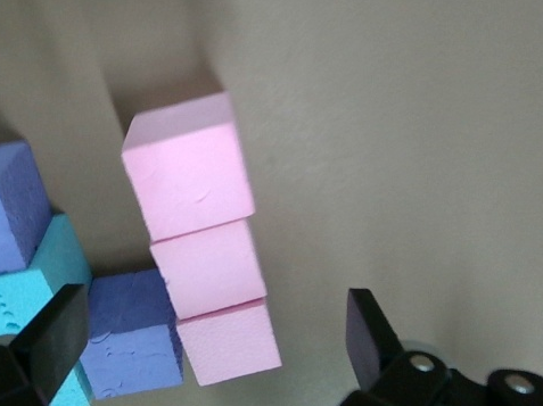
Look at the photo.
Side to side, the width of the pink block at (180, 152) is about 6.1 centimetres.
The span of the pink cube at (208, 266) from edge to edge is 5.6 centimetres.
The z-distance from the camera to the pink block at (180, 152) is 23.6 centimetres.
